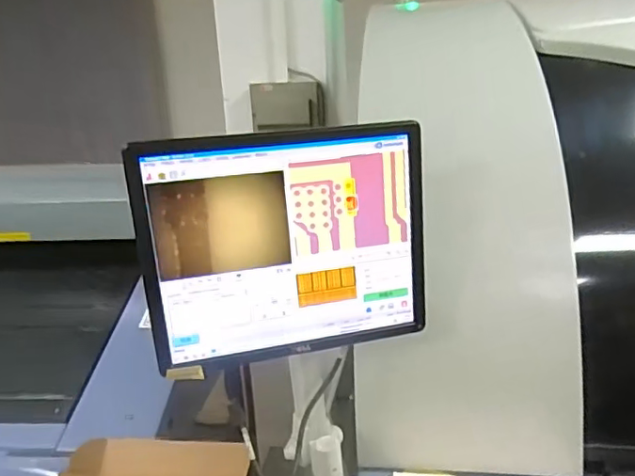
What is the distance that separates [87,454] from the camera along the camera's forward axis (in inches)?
47.40

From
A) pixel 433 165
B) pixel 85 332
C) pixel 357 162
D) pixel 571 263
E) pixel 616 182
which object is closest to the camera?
pixel 357 162

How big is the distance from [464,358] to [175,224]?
528 mm

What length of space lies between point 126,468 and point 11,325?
2.103 feet

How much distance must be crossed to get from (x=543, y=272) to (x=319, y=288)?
1.227 feet

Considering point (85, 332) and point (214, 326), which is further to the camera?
point (85, 332)

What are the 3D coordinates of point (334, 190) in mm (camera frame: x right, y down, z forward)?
(22, -62, 722)

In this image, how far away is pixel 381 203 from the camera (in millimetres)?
743

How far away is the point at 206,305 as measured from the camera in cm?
72.4

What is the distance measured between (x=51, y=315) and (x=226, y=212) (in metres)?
1.127

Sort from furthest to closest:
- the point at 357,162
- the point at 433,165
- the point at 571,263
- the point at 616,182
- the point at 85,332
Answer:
the point at 85,332
the point at 616,182
the point at 433,165
the point at 571,263
the point at 357,162

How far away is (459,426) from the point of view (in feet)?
3.030

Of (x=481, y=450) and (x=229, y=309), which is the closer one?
(x=229, y=309)

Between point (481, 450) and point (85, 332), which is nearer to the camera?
point (481, 450)

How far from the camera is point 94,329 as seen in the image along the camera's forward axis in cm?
155.8

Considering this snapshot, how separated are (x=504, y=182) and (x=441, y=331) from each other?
27.0 centimetres

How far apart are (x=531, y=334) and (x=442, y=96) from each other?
425 millimetres

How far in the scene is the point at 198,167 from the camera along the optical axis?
68.5 cm

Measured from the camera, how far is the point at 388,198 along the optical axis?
743 mm

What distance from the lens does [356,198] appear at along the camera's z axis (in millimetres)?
730

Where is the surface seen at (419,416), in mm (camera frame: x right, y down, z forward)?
(174, 306, 936)

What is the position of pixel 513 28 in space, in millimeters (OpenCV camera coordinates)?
(362, -388, 999)

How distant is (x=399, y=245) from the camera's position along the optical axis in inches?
29.87
